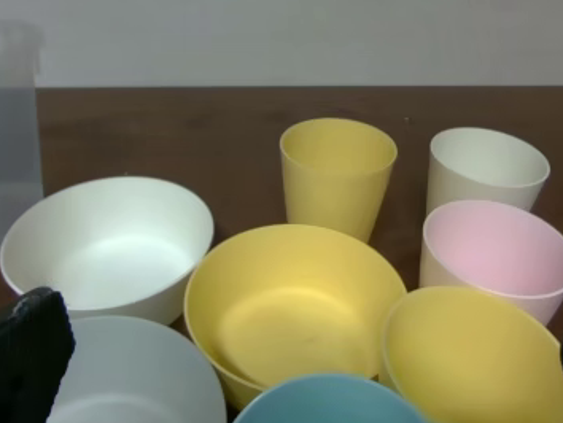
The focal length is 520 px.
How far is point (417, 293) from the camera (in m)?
0.230
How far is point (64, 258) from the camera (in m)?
0.335
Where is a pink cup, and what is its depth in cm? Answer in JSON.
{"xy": [495, 248], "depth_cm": 30.7}
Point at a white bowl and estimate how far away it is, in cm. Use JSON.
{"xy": [110, 244], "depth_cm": 35.6}
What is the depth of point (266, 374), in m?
0.285
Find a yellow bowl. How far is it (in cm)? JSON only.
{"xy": [293, 288], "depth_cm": 33.4}
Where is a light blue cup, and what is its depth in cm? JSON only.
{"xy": [325, 404], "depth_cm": 19.3}
